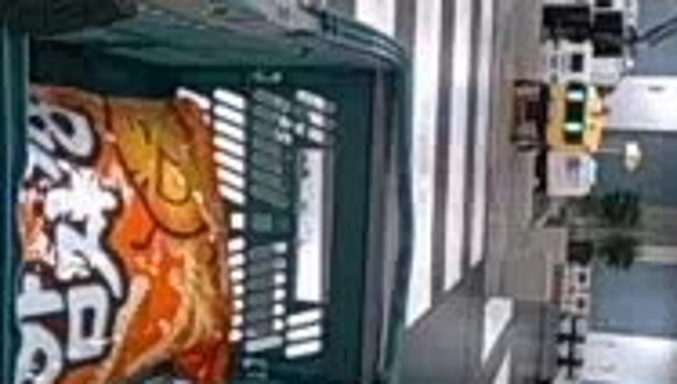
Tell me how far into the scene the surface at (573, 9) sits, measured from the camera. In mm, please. About 7031 mm
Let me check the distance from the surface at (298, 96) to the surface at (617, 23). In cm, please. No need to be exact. About 714 cm
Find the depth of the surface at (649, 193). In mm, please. About 9217 mm
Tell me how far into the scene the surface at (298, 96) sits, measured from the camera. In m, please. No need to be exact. About 0.51 m
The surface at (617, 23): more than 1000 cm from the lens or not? No
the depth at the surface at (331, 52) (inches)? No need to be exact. About 18 in
